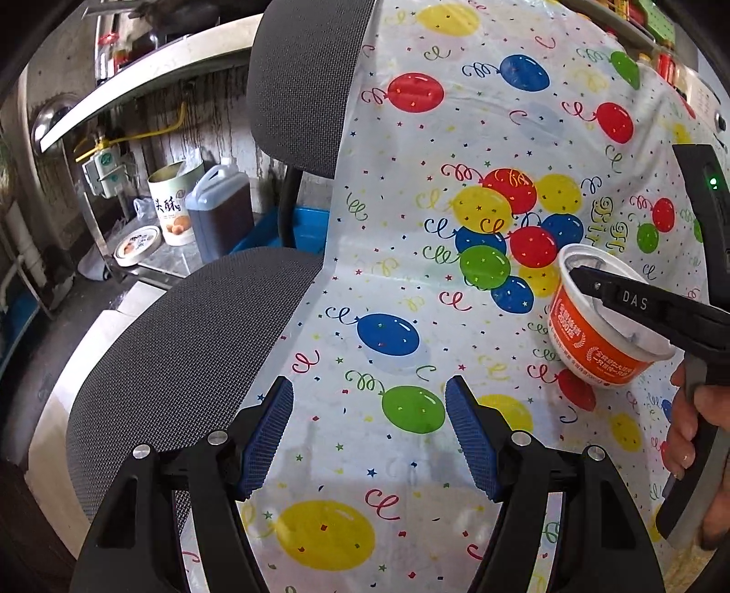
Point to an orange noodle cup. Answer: (593,340)
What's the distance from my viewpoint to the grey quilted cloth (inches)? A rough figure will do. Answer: I'd need a view that shows the grey quilted cloth, and this one doesn't.
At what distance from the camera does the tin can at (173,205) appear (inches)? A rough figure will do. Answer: 28 inches
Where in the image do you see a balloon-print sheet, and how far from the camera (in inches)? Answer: (456,137), 8 inches
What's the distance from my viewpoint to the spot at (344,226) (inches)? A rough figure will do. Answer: 10 inches
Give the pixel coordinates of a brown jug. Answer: (221,212)
